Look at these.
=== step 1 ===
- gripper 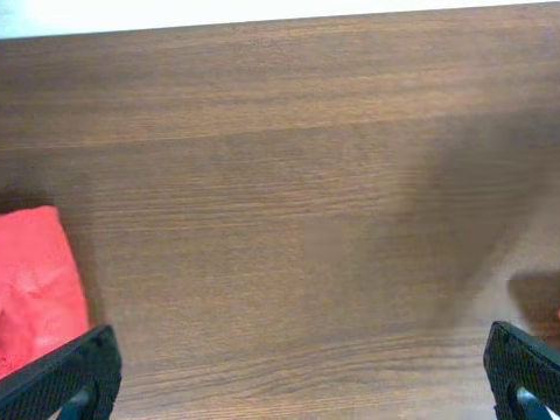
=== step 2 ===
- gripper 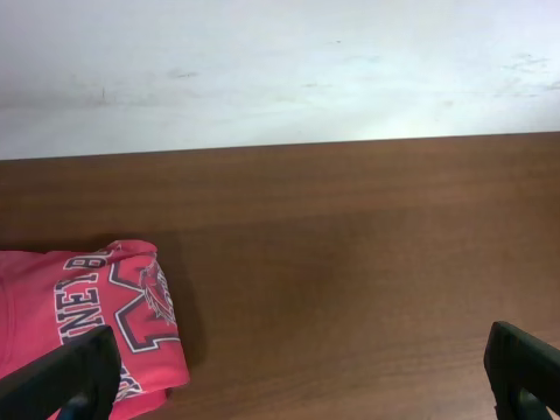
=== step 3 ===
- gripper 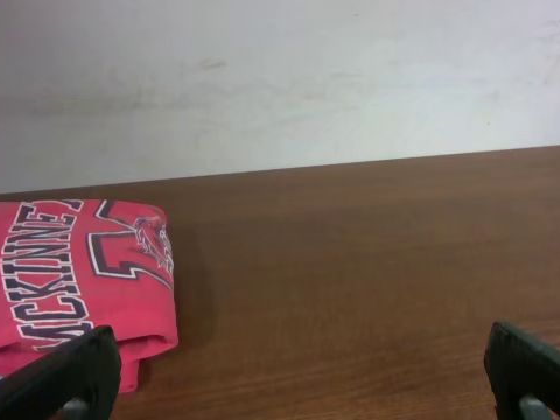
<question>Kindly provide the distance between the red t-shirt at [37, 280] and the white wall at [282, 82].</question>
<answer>41.5 cm</answer>
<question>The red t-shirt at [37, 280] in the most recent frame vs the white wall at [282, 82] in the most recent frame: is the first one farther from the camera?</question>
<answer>No</answer>
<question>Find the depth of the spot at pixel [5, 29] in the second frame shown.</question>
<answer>44.4 cm</answer>
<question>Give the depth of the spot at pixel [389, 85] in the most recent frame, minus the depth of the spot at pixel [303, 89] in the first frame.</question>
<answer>14.0 cm</answer>
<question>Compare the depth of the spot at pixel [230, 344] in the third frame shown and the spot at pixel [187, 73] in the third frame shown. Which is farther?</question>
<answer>The spot at pixel [187, 73] in the third frame shown</answer>
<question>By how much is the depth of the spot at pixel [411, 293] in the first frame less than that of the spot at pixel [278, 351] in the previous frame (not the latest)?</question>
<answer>15.4 cm</answer>
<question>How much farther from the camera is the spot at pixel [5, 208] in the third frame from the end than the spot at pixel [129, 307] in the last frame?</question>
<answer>13.5 cm</answer>
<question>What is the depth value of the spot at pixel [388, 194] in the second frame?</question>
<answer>67.4 cm</answer>
